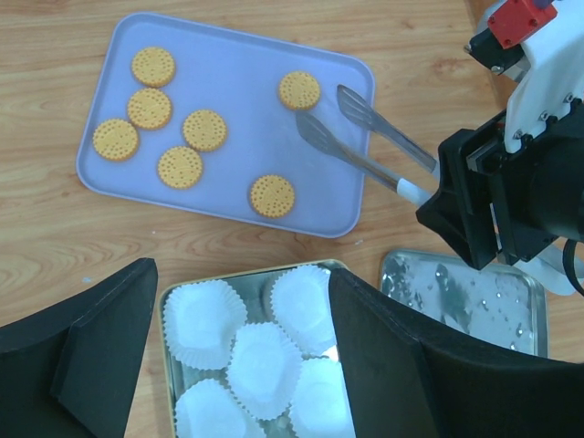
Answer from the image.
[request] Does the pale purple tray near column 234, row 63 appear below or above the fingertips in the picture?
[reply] In the picture, the pale purple tray near column 234, row 63 is above the fingertips.
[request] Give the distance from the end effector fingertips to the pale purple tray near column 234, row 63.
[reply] The pale purple tray is 373 mm away.
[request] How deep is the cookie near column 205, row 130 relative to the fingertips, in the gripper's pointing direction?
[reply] Around 273 mm forward.
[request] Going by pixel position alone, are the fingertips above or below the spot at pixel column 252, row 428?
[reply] The fingertips appear above the spot at pixel column 252, row 428 in the shot.
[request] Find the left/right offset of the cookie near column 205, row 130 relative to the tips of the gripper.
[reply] Should be 46 mm left.
